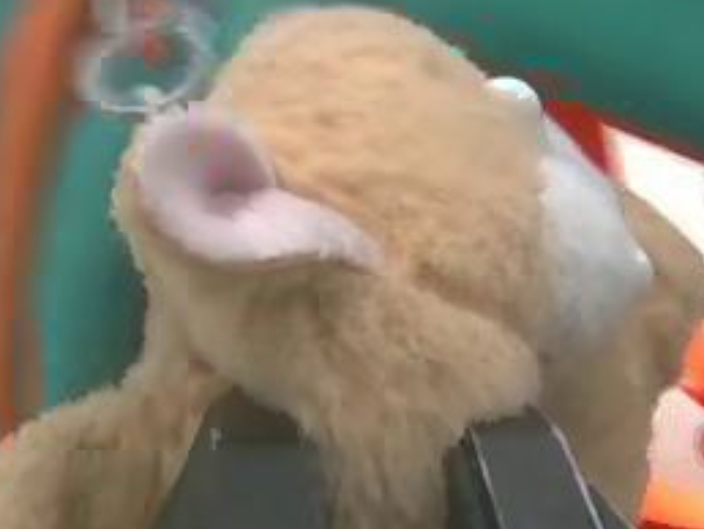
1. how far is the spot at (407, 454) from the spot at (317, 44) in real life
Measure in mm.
The distance separating the spot at (317, 44) and the spot at (407, 454) is roughly 44 mm.
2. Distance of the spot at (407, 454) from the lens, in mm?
Looking through the camera, the spot at (407, 454) is about 79 mm away.
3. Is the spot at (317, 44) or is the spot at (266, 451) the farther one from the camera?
Of the spot at (317, 44) and the spot at (266, 451), the one sitting further away is the spot at (317, 44).
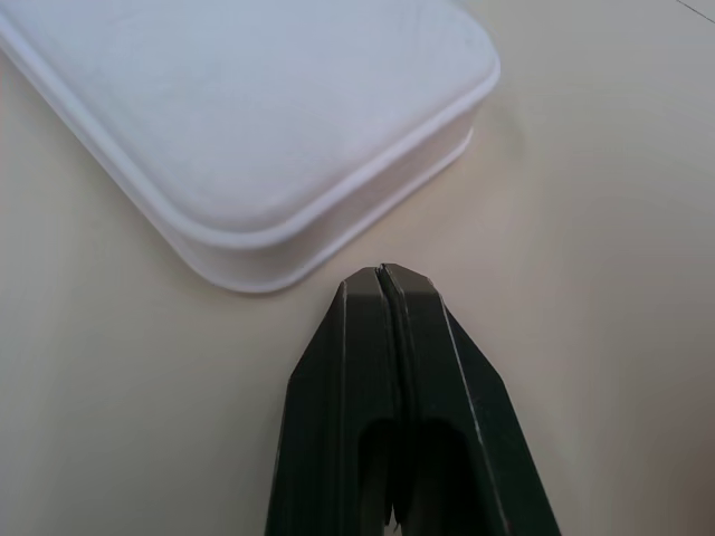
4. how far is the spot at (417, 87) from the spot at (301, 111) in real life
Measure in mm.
The distance separating the spot at (301, 111) and the spot at (417, 87) is roughly 26 mm.
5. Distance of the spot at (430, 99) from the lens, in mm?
Looking through the camera, the spot at (430, 99) is about 92 mm away.
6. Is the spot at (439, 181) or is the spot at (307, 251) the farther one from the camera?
Of the spot at (439, 181) and the spot at (307, 251), the one sitting further away is the spot at (439, 181).
